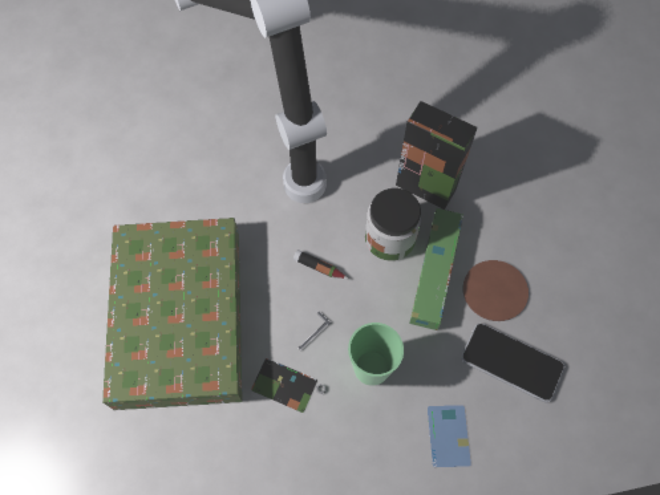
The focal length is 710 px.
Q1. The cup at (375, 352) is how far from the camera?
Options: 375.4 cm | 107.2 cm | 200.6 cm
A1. 107.2 cm

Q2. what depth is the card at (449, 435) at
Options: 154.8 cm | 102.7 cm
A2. 102.7 cm

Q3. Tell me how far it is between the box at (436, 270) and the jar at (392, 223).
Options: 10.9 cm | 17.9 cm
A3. 10.9 cm

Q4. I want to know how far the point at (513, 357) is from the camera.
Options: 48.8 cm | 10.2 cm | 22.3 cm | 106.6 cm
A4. 106.6 cm

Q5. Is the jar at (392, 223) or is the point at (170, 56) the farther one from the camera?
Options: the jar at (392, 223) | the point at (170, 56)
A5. the point at (170, 56)

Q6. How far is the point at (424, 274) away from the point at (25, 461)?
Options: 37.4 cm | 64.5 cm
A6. 64.5 cm

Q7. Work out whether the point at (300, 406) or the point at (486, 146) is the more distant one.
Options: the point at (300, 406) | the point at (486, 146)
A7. the point at (486, 146)

